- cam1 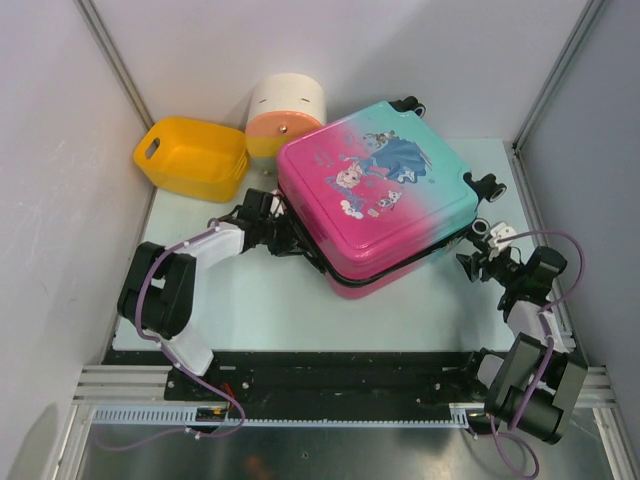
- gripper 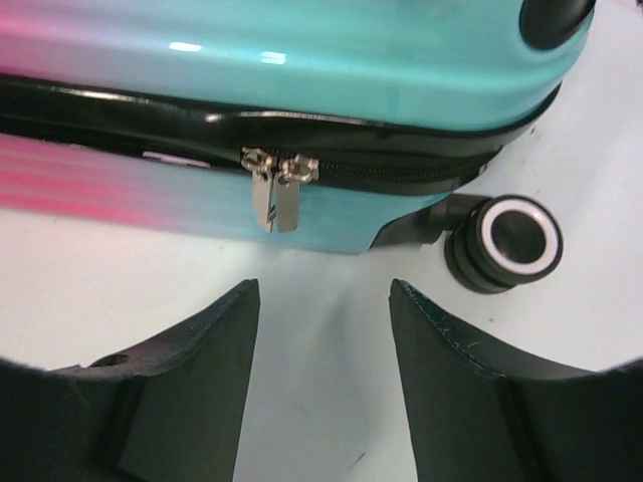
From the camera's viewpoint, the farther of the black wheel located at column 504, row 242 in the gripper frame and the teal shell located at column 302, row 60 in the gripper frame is the black wheel.
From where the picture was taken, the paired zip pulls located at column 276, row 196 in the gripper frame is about 16 centimetres away.
